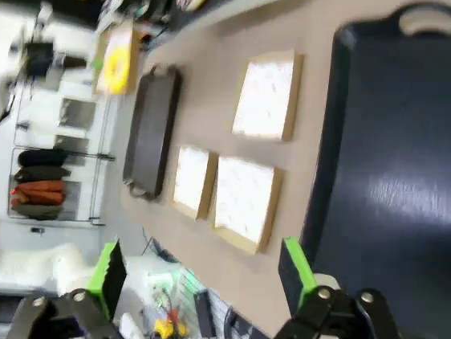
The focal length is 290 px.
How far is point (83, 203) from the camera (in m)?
3.99
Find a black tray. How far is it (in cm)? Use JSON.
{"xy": [159, 86], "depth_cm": 89.3}
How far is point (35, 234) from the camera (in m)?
3.63
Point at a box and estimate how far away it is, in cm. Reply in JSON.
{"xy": [268, 90], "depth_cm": 48.3}
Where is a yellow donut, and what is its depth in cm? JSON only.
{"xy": [116, 68], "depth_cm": 54.7}
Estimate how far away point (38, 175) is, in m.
3.40
